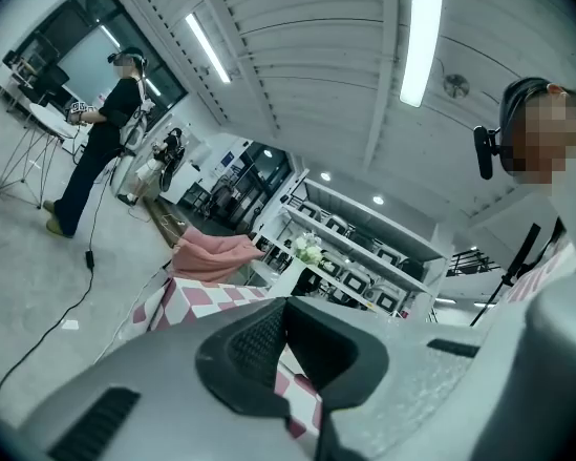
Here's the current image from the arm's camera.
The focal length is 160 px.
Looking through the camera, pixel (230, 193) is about 5.06m away.
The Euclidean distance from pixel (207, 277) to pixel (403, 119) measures 2.70m.
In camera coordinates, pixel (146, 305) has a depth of 0.33m.
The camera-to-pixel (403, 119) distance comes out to 1.37m.
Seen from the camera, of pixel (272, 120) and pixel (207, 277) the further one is pixel (272, 120).
